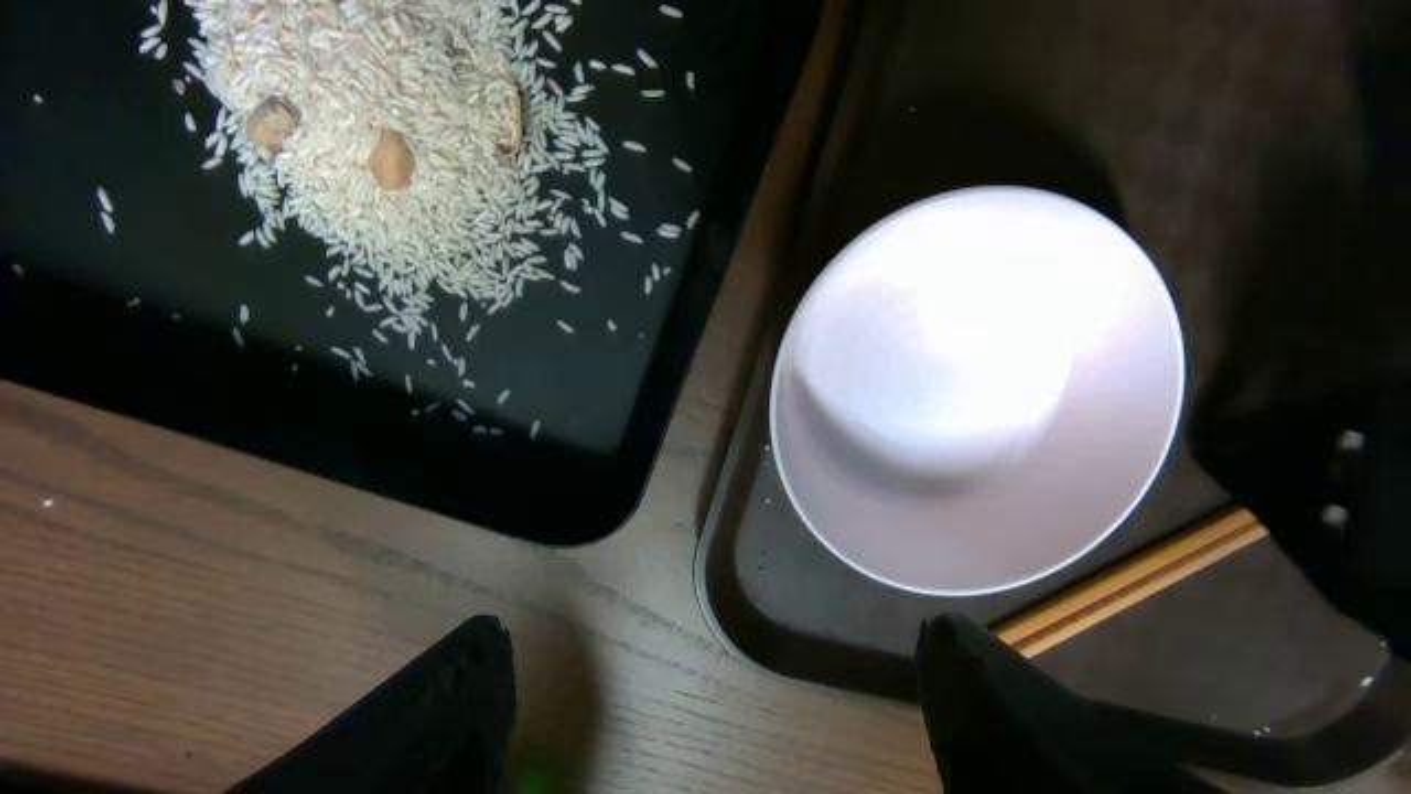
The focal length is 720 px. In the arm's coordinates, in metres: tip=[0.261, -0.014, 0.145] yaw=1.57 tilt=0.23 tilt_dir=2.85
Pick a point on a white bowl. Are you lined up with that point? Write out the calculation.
White bowl: pixel (977, 393)
Going straight down, the gripper lands at: (680, 405)
Gap right in the picture: about 0.101 m
Gap up in the picture: about 0.000 m
Picture right, in the arm's axes = (cos(yaw), sin(yaw)) = (cos(1.57), sin(1.57)) = (0.001, 1.000)
Picture up, in the arm's axes = (-sin(yaw), cos(yaw)) = (-1.000, 0.001)
Move = gap right * picture right + gap up * picture up = 0.101 * (0.001, 1.000) + 0.000 * (-1.000, 0.001) = (0.000, 0.101) m
New position = tip + move = (0.261, -0.014) + (0.000, 0.101) = (0.261, 0.087) m
Distance to move = sqrt(0.000^2 + 0.101^2) = 0.101 m
Lined up (within 0.02 m)? 0.101 >= 0.02, so no
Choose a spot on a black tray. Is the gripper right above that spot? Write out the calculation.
Black tray: pixel (100, 349)
Going straight down, the gripper lands at: (680, 405)
Gap right in the picture: about -0.189 m
Gap up in the picture: about 0.014 m
Picture right, in the arm's axes = (cos(yaw), sin(yaw)) = (cos(1.57), sin(1.57)) = (0.001, 1.000)
Picture up, in the arm's axes = (-sin(yaw), cos(yaw)) = (-1.000, 0.001)
Move = gap right * picture right + gap up * picture up = -0.189 * (0.001, 1.000) + 0.014 * (-1.000, 0.001) = (-0.014, -0.189) m
New position = tip + move = (0.261, -0.014) + (-0.014, -0.189) = (0.247, -0.203) m
Distance to move = sqrt((-0.014)^2 + (-0.189)^2) = 0.190 m
Lined up (within 0.02 m)? 0.190 >= 0.02, so no
